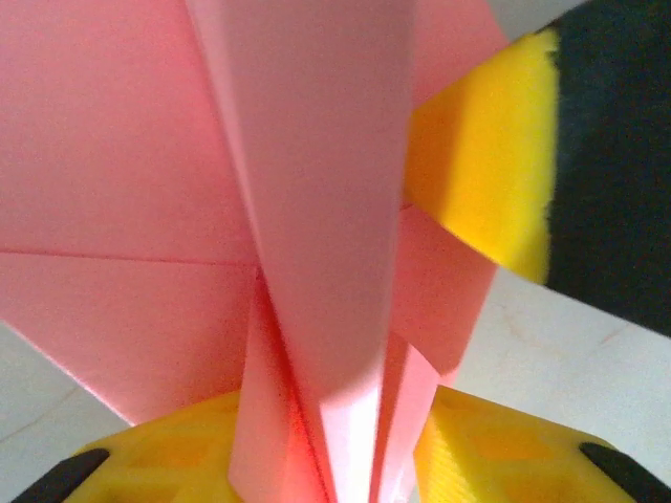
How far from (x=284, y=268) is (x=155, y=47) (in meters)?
0.051

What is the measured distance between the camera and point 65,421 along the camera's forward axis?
8.4 cm

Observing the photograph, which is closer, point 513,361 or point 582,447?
point 582,447

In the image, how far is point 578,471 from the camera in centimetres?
5.7

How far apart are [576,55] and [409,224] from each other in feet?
0.151

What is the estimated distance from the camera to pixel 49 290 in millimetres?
82

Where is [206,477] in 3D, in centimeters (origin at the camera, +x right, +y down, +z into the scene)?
(-1.8, 3.2, 5.7)

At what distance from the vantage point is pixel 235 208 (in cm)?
8.9

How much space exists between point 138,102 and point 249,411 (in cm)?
6.4

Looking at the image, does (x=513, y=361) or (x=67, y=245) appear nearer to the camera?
(x=67, y=245)

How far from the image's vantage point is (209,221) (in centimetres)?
8.9

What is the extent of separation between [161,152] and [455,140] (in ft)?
0.191

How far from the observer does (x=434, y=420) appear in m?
0.074

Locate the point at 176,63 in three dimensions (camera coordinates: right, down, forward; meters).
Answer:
(-0.032, -0.038, 0.082)

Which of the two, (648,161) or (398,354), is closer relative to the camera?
(648,161)

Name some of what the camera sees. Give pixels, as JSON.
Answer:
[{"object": "folded layers", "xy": [315, 210]}]

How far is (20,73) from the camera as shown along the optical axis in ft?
0.247

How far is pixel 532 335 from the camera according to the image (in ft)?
0.409
